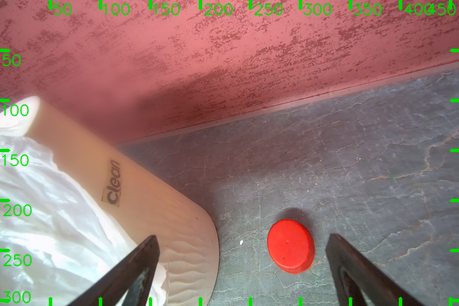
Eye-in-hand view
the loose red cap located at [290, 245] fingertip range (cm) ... 19.8
